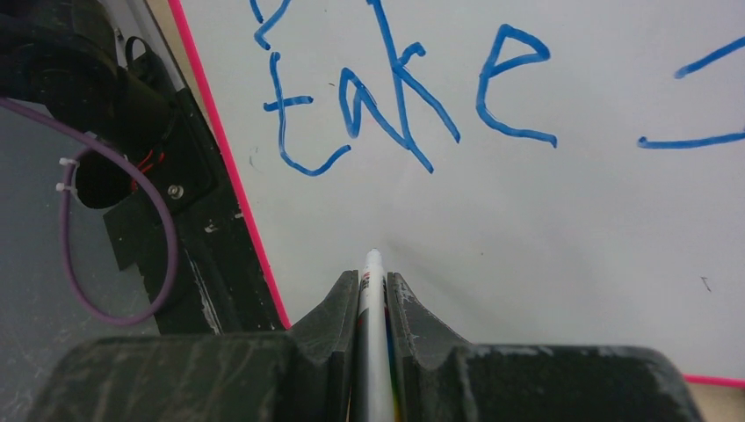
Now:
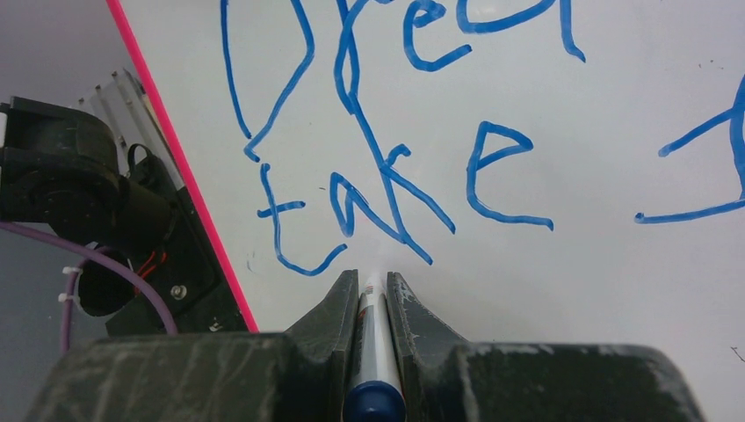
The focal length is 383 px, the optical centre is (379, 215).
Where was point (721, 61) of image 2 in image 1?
out of view
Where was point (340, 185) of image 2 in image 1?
[350, 83]
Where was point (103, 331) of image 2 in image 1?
[101, 223]
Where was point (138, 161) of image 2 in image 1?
[136, 56]
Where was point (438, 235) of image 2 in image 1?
[443, 143]
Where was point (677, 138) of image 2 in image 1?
[696, 59]
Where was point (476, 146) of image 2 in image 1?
[493, 51]
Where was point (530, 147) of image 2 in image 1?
[547, 56]
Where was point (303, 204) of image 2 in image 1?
[311, 100]
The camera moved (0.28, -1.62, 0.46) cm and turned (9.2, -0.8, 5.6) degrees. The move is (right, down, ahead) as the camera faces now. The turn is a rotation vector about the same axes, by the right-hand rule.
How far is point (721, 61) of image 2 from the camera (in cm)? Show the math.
Same point in image 1: out of view, so can't triangulate
Estimated depth ≈ 12.6 cm
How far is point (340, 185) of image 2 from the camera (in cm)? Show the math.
Same point in image 1: (350, 83)
Lens distortion: small
Without the rotation = (350, 83) rotated by (-9.2, 0.8, -5.6) degrees = (347, 152)
Parallax in y = 152 - 185 = -33 px
Pixels from centre = 152 - 215 = -63 px
Depth = (focal length * move down - pixels from centre * move ahead) / parallax = (383 * (-1.62) - (-63) * 0.46) / (-33) = (-620.46 - (-28.98)) / (-33) = -591.48 / (-33) = 17.9 cm
